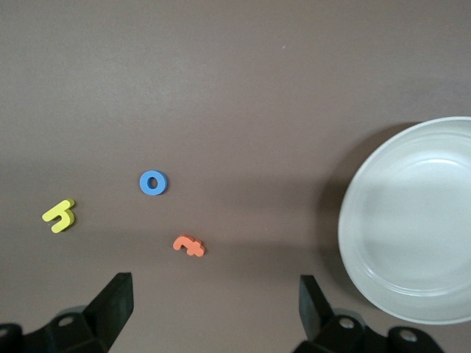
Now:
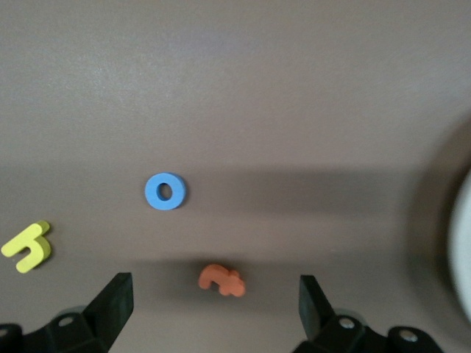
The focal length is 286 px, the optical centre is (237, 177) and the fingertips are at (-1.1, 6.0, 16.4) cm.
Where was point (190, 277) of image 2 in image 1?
[168, 241]
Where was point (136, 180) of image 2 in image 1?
[133, 174]
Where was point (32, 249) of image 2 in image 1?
[62, 217]
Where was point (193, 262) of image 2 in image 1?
[170, 231]
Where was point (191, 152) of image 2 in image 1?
[172, 157]
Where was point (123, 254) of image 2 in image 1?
[123, 225]
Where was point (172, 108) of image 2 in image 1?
[160, 122]
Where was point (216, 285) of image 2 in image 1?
[184, 248]
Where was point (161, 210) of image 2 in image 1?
[150, 195]
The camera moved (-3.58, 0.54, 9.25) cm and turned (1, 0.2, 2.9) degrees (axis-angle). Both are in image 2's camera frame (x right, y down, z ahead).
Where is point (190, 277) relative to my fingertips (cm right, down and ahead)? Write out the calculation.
In image 1: (168, 241)
Lens distortion: small
Without the rotation = (168, 241) rotated by (-1, -0.2, -2.9) degrees = (170, 250)
Disparity in y = 250 − 277 = -27 px
Pixels from centre = 250 − 177 = 73 px
Depth = (focal length × move down − pixels from centre × move ahead) / disparity = (286 × 0.54 − 73 × 9.25) / (-27) = (154.44 − 675.25) / (-27) = -520.81 / (-27) = 19.3 cm
Right of the camera = (x − centre x) × depth / focal length = (190 − 237) × 19.3 / 286 = -3.2 cm
Down from the camera = (y − centre y) × depth / focal length = (277 − 177) × 19.3 / 286 = 6.7 cm
Offset = (right, down, depth) − fingertips = (-3.2, 6.7, 19.3) − (-1.1, 6.0, 16.4) = (-2.1, 0.7, 2.9) cm
Is that point where the fingertips would close? no
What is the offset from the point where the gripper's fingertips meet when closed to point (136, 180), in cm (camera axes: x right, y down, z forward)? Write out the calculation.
In image 1: (133, 174)
Lens distortion: small
Without the rotation = (133, 174) rotated by (-1, -0.2, -2.9) degrees = (132, 184)
Disparity in x = 132 − 136 = -4 px, too small to triangulate
Depth ≈ 19.0 cm
Right of the camera = (x − centre x) × depth / focal length = (136 − 237) × 19.0 / 286 = -6.7 cm
Down from the camera = (y − centre y) × depth / focal length = (180 − 177) × 19.0 / 286 = 0.2 cm
Offset = (right, down, depth) − fingertips = (-6.7, 0.2, 19.0) − (-1.1, 6.0, 16.4) = (-5.6, -5.8, 2.6) cm
Is that point where the fingertips would close? no
